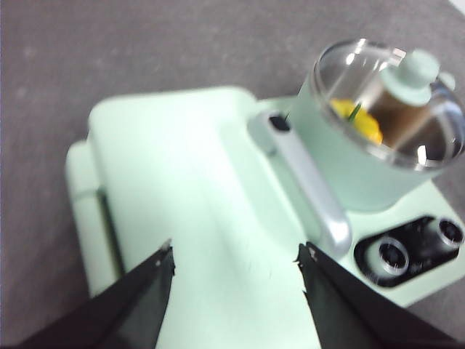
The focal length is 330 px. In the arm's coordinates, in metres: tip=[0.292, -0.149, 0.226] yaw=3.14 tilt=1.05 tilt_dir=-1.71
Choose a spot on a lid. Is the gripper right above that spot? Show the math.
Lid: pixel (392, 101)
Where the gripper would land: (201, 318)
Gap right in the image ≈ 0.154 m
Gap up in the image ≈ 0.177 m
Image right, in the arm's axes = (cos(yaw), sin(yaw)) = (cos(3.14), sin(3.14)) = (-1.000, 0.002)
Image up, in the arm's axes = (-sin(yaw), cos(yaw)) = (-0.002, -1.000)
Move = gap right × image right + gap up × image up = 0.154 × (-1.000, 0.002) + 0.177 × (-0.002, -1.000) = (-0.154, -0.177) m
New position = tip + move = (0.292, -0.149) + (-0.154, -0.177) = (0.138, -0.326) m
Length of the move = √((-0.154)² + (-0.177)²) = 0.235 m
Lined up (within 0.02 m)? 0.235 ≥ 0.02, so no
